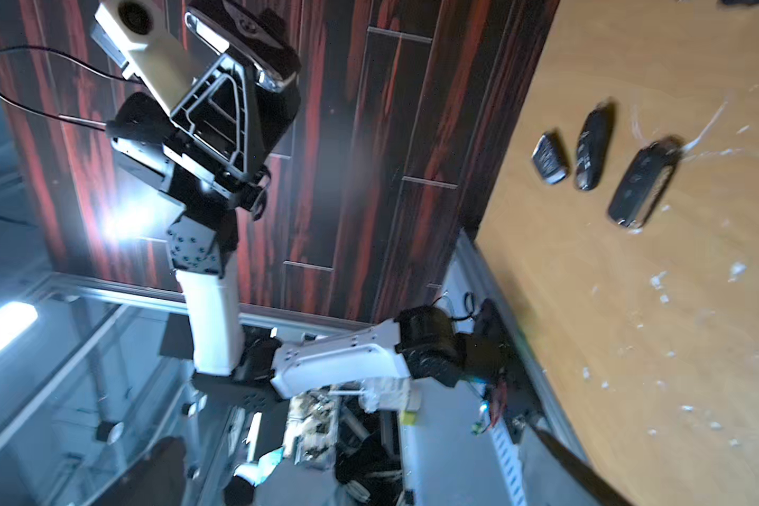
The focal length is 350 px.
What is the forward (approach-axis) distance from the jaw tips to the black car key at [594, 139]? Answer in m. 0.317
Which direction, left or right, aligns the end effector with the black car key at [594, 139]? right
